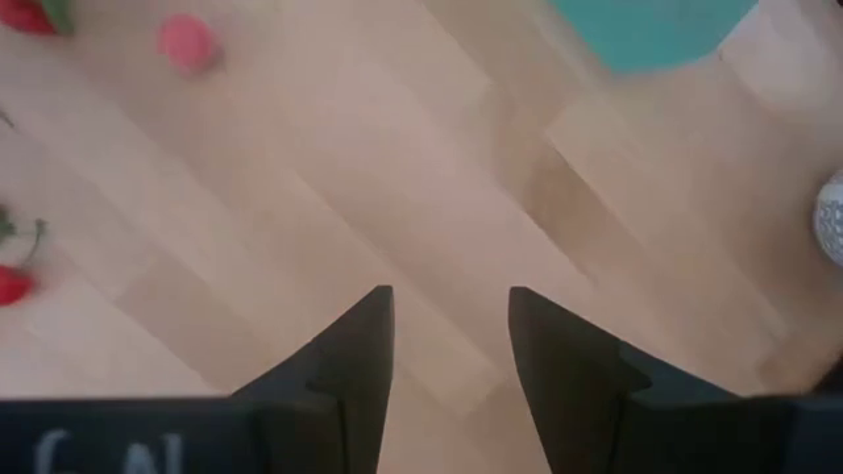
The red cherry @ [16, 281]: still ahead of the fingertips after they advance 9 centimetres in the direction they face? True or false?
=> True
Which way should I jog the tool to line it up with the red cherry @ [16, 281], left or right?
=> left
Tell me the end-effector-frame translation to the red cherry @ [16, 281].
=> 25.5 centimetres left; 5.7 centimetres down; 13.3 centimetres forward
